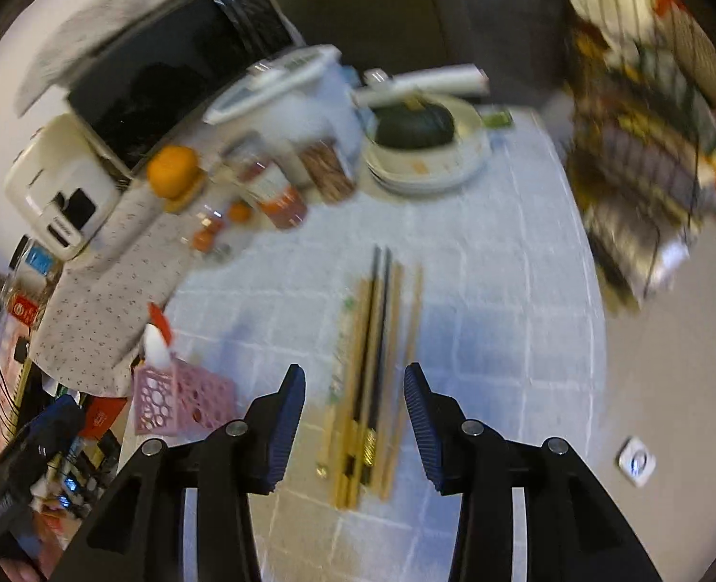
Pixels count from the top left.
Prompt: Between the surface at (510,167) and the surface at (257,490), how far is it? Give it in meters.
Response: 0.427 m

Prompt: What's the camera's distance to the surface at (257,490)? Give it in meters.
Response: 0.062 m

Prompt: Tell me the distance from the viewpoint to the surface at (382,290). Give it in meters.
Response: 0.314 m

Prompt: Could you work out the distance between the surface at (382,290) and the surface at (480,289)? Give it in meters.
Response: 0.104 m

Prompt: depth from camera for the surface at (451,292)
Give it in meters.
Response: 0.287 m

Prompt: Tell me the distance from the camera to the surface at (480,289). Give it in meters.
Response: 0.277 m

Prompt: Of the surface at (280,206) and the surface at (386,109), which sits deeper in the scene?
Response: the surface at (280,206)

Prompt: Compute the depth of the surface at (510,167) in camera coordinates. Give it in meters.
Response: 0.339 m

